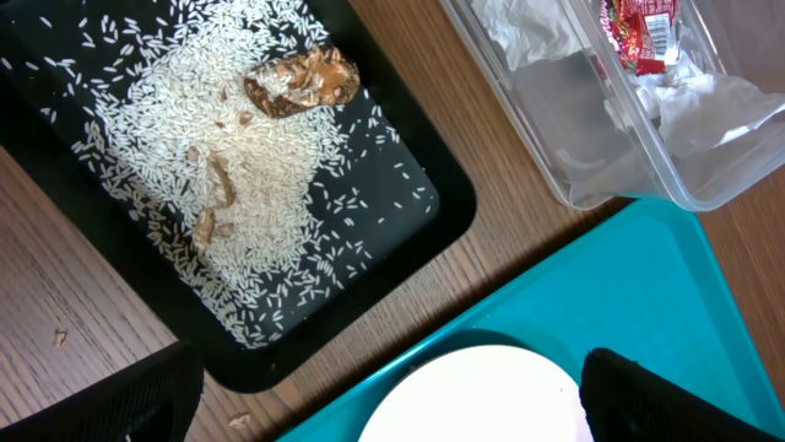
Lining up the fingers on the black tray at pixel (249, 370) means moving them 8.8 cm left and 11.5 cm down.
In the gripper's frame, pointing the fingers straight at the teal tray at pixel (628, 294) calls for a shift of 18.9 cm right and 11.9 cm down.
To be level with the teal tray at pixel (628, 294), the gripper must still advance 19.0 cm.
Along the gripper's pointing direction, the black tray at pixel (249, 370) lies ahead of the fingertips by 10.6 cm.
